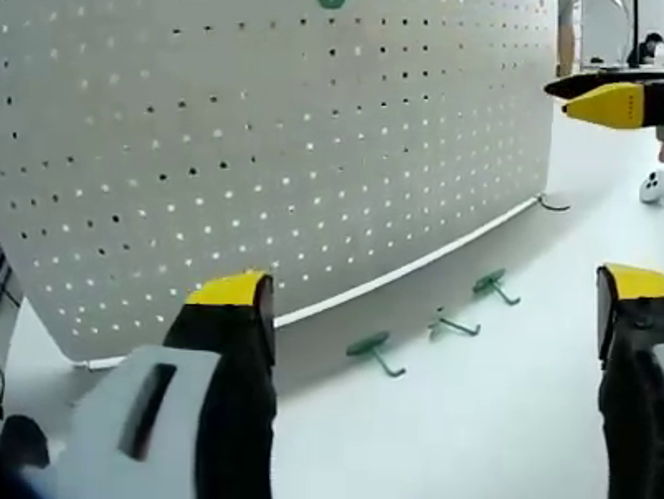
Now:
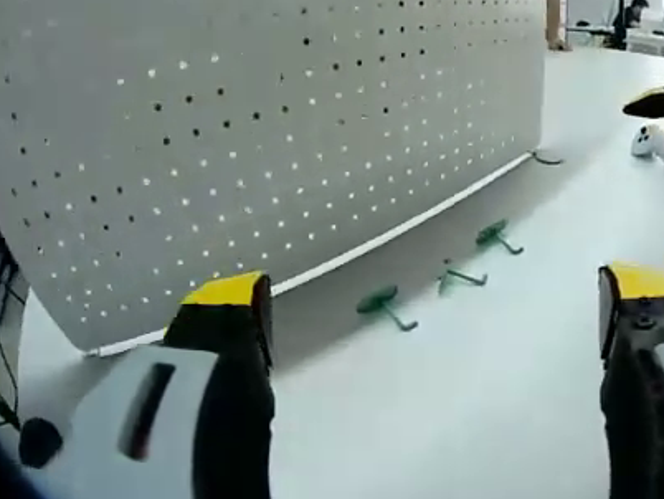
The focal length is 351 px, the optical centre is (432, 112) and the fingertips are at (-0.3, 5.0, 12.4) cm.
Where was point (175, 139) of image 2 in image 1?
[173, 176]
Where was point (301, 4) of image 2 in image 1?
[301, 46]
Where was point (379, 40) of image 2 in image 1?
[381, 85]
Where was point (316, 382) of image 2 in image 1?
[305, 415]
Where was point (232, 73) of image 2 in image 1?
[231, 114]
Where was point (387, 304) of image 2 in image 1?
[377, 349]
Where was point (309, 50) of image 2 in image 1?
[309, 93]
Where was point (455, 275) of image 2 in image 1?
[447, 323]
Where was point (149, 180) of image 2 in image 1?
[145, 213]
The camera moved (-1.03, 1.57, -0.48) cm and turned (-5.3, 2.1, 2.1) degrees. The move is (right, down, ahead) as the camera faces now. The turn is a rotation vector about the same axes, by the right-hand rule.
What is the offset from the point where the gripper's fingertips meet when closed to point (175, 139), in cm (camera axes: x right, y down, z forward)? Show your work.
Match in image 1: (173, 176)
Lens distortion: too large to triangulate
Estimated depth ~ 20.9 cm
Right of the camera ~ -19.1 cm
Down from the camera ~ 2.0 cm
From the fingertips = (right, down, depth) - fingertips = (-19.1, 2.0, 20.9) - (-0.3, 5.0, 12.4) = (-18.8, -3.0, 8.5) cm
Would the fingertips close on that exact spot? no
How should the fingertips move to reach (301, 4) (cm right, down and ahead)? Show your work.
Match in image 1: (301, 46)
Lens distortion: too large to triangulate
Estimated depth ~ 26.1 cm
Right of the camera ~ -10.6 cm
Down from the camera ~ -8.8 cm
From the fingertips = (right, down, depth) - fingertips = (-10.6, -8.8, 26.1) - (-0.3, 5.0, 12.4) = (-10.3, -13.8, 13.7) cm
Would the fingertips close on that exact spot? no
